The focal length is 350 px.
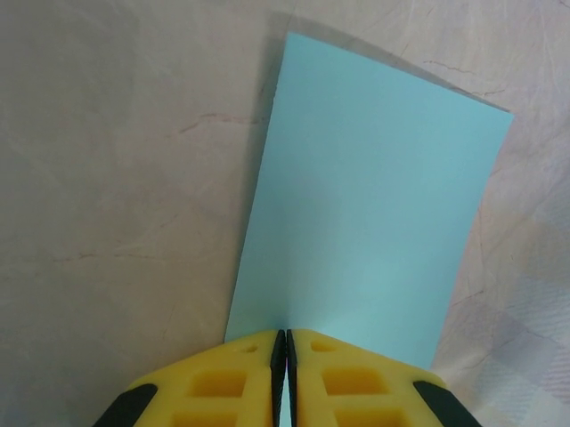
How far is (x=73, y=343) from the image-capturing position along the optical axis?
0.208 ft

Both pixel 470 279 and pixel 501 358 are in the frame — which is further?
pixel 501 358

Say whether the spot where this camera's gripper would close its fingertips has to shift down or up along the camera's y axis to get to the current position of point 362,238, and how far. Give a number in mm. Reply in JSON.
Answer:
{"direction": "up", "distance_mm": 28}

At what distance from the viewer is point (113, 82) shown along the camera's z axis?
0.05 m

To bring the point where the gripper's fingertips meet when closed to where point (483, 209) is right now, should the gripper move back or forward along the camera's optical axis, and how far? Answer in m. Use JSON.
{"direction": "forward", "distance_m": 0.037}

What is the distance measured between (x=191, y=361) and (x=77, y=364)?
0.84 inches

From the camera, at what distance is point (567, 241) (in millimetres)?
195

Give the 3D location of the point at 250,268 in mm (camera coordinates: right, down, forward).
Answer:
(-7, 12, 80)

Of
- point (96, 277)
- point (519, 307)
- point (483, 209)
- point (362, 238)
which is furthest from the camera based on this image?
point (519, 307)

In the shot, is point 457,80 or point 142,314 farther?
point 457,80

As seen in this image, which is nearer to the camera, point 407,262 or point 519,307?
point 407,262

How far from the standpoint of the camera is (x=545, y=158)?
14.5 centimetres

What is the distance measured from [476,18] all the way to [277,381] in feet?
0.35

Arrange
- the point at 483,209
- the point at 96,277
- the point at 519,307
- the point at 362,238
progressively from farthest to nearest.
the point at 519,307 > the point at 483,209 > the point at 362,238 > the point at 96,277

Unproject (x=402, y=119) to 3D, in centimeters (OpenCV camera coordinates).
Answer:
(3.1, -2.4, 9.0)

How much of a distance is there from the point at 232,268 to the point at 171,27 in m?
0.05

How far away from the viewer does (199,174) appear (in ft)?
0.22

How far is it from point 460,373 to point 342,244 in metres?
0.13

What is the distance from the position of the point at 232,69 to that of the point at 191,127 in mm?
13

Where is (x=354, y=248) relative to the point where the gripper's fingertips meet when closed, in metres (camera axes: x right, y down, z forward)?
(0.020, -0.026, 0.004)

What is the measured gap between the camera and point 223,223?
7.2 cm

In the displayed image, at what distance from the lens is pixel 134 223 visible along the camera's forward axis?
63 mm

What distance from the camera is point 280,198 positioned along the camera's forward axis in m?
0.08

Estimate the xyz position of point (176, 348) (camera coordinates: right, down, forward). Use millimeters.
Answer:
(-23, 29, 76)

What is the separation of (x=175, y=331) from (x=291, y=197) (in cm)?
3.9

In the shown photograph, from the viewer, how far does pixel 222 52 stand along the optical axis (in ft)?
0.20

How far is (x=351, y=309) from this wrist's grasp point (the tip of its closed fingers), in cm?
2.5
